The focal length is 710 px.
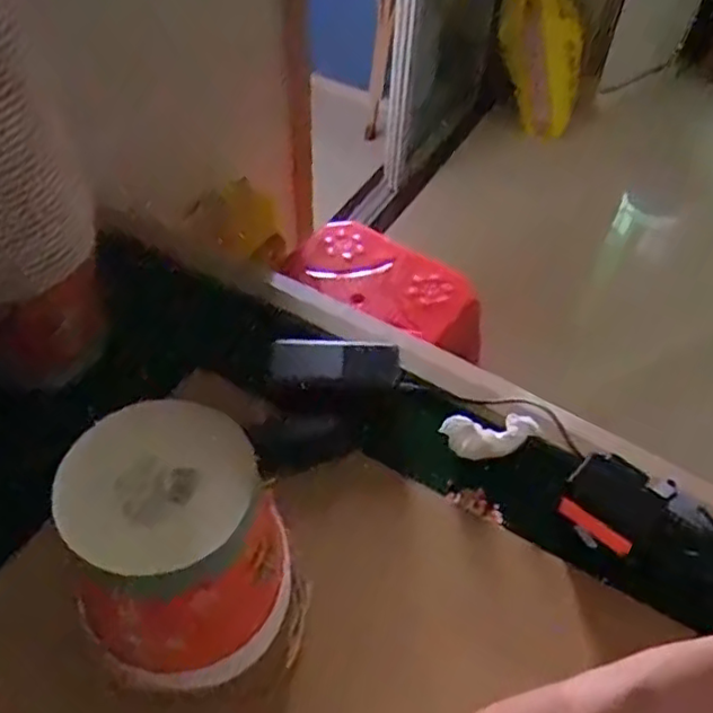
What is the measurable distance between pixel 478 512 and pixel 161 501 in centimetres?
32.0

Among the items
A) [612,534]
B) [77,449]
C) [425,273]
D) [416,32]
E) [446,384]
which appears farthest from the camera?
[416,32]

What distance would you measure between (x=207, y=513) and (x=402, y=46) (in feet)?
6.49

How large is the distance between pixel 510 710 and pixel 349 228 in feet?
2.93

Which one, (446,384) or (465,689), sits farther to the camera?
(446,384)

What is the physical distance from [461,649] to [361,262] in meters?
0.63

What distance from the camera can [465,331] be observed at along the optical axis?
41.56 inches

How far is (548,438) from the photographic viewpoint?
0.69 m

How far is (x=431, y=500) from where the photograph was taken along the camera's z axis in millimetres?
667

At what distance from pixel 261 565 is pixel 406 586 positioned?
0.19 meters

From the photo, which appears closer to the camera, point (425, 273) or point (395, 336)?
point (395, 336)

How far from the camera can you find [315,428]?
69.7 centimetres

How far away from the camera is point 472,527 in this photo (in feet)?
2.16

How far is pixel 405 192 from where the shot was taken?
91.77 inches

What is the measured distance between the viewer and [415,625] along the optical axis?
63.3 centimetres

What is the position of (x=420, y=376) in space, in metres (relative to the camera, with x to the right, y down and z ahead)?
(0.068, 0.021, 0.765)

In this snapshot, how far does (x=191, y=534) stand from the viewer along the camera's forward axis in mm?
443

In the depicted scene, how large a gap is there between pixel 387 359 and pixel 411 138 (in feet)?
5.49

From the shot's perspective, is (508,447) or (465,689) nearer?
(465,689)

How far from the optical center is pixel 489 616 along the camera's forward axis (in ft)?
2.10

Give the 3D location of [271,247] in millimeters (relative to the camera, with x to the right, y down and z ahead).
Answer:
(-137, -175, 1152)

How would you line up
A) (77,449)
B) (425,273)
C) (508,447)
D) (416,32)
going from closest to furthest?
(77,449) → (508,447) → (425,273) → (416,32)

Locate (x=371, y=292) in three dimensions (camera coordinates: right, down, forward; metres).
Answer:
(0.023, -0.095, 1.068)
